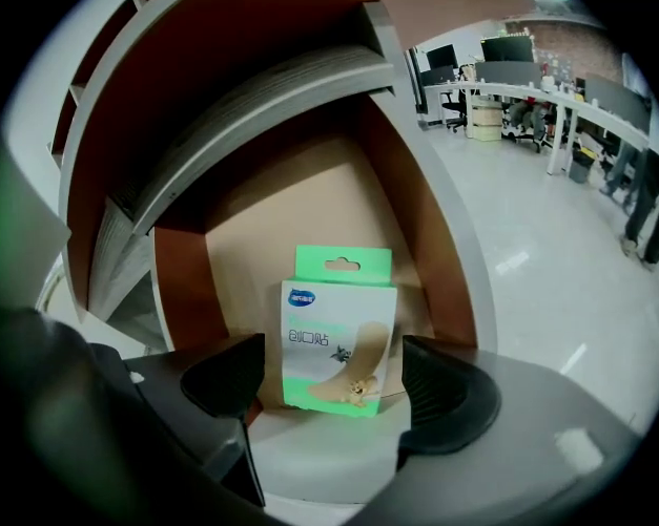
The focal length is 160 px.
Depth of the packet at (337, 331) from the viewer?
It's roughly 8.9 cm from the lens.

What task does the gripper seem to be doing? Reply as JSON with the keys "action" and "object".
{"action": "picking up or placing", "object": "green and white box of adhesive bandages"}

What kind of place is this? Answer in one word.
Office

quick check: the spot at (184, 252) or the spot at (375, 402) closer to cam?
The spot at (375, 402), I think.

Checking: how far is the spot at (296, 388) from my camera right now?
Around 9.3 cm.

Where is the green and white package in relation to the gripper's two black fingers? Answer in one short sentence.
The green and white package is between the two black fingers.

